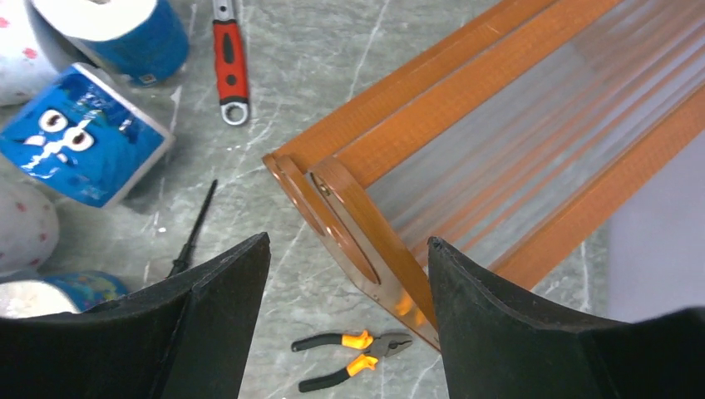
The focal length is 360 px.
Since the bare white roll seen at x=37, y=53 won't move, the pliers seen at x=380, y=347 must go to the left in the image to meet it.
Vertical direction of the bare white roll seen at x=37, y=53 from the pliers seen at x=380, y=347 in the frame: up
